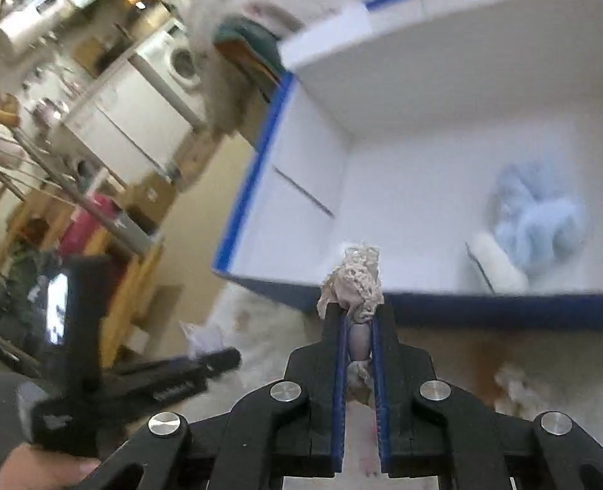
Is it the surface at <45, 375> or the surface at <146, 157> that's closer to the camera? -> The surface at <45, 375> is the nearer one.
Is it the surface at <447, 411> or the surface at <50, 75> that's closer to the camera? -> The surface at <447, 411> is the nearer one.
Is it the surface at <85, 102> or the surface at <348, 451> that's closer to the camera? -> The surface at <348, 451> is the nearer one.
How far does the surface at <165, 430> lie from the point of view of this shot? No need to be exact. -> Depth: 7 cm.
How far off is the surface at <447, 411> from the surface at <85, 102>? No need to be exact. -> Roughly 281 cm in a straight line.
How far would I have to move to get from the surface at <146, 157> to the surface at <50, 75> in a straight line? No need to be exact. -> 112 cm
